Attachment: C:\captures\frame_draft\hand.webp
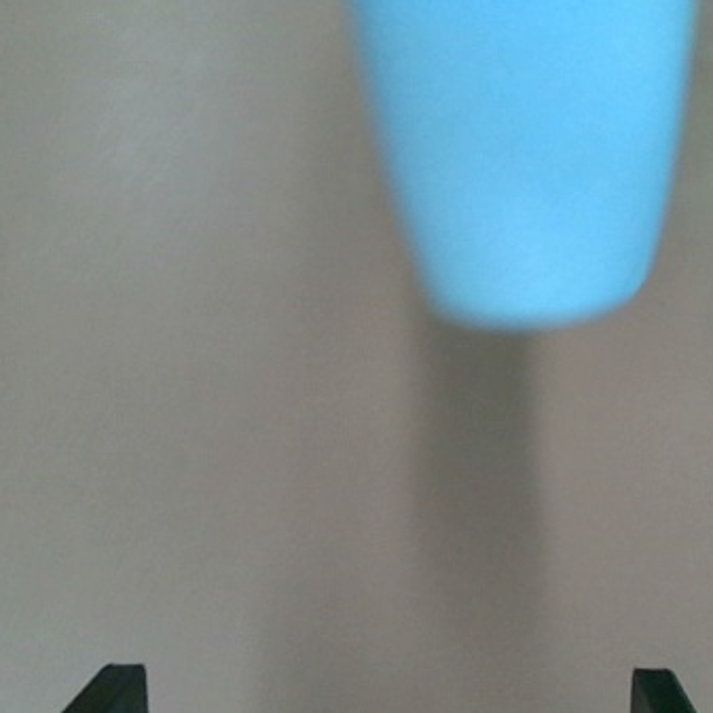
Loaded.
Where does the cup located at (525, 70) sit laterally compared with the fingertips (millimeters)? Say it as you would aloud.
right thirty-one millimetres

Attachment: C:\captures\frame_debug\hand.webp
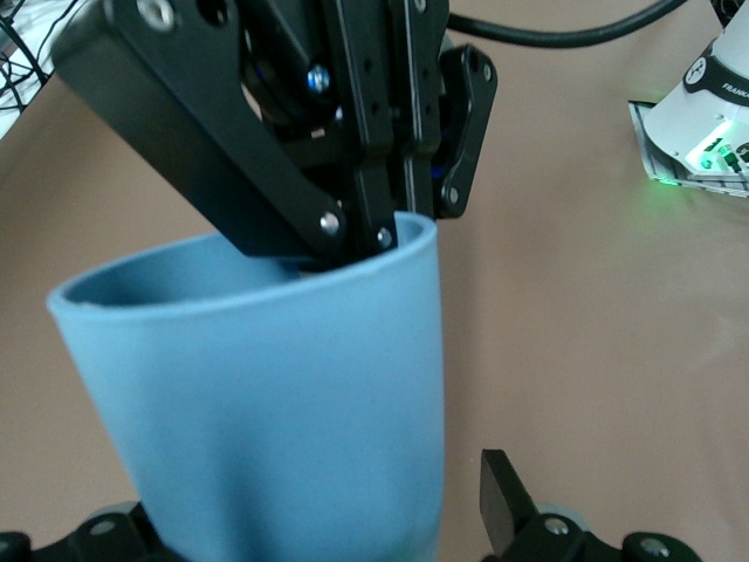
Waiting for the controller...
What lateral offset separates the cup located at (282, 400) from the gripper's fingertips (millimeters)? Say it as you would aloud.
left nine millimetres

